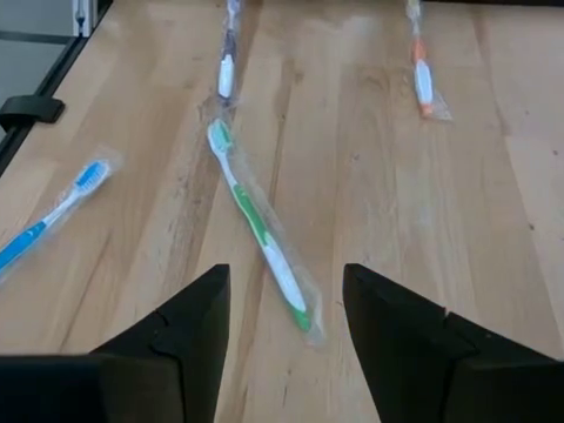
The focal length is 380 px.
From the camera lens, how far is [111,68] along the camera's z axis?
375mm

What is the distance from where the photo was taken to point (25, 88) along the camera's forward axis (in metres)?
0.36

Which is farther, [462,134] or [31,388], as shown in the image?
[462,134]

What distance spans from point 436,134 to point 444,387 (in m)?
0.31

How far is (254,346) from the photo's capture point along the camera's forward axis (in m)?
0.23

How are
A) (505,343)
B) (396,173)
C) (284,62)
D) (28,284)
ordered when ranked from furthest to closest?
(284,62), (396,173), (28,284), (505,343)

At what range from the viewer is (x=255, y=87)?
0.36 meters

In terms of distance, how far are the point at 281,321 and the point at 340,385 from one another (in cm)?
5.1

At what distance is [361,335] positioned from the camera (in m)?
0.09

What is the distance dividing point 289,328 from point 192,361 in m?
0.19

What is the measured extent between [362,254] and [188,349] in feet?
0.73

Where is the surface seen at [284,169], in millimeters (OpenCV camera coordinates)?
(2, -34, 311)

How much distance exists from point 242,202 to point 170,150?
0.283 ft

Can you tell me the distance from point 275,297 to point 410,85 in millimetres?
249

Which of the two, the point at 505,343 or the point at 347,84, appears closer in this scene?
the point at 505,343

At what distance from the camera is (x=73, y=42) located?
39.8 centimetres

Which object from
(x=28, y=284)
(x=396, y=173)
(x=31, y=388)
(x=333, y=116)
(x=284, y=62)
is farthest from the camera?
(x=284, y=62)

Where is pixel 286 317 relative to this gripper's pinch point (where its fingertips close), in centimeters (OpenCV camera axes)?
(0.1, 4.9, 13.5)

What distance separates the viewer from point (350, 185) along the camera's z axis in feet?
1.00

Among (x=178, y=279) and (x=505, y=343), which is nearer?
(x=505, y=343)

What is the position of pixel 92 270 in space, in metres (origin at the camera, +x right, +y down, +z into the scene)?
(-0.134, 0.042, 0.256)

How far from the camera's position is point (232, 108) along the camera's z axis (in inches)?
13.70

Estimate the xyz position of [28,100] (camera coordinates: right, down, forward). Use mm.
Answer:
(-240, -105, 338)

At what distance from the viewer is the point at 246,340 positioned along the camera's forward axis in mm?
236

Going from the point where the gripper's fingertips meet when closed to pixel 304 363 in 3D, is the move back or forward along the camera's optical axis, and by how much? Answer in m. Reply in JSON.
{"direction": "forward", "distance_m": 0.121}

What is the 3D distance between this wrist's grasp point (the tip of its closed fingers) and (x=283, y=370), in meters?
0.14

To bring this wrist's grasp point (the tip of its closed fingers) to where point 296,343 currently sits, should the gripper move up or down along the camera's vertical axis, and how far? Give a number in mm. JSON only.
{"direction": "down", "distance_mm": 63}
